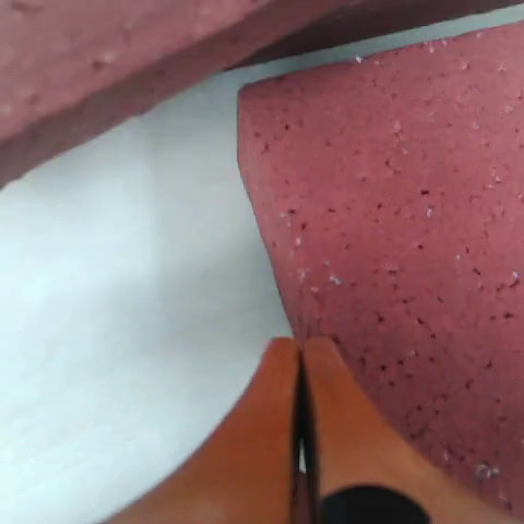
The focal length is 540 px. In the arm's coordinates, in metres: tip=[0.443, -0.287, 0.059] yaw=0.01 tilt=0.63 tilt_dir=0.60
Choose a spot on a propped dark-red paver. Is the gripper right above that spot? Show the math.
Propped dark-red paver: pixel (445, 188)
Going straight down, the gripper lands at: (198, 332)
Error right in the image: about 0.034 m
Error up in the image: about 0.044 m
Image right, in the arm's axes = (cos(yaw), sin(yaw)) = (cos(0.01), sin(0.01)) = (1.000, 0.010)
Image up, in the arm's axes = (-sin(yaw), cos(yaw)) = (-0.010, 1.000)
Move = error right * image right + error up * image up = 0.034 * (1.000, 0.010) + 0.044 * (-0.010, 1.000) = (0.034, 0.044) m
Goal = tip + move = (0.443, -0.287) + (0.034, 0.044) = (0.477, -0.243) m
Distance to move = sqrt(0.034^2 + 0.044^2) = 0.056 m
Lined up (within 0.02 m)? 0.056 >= 0.02, so no
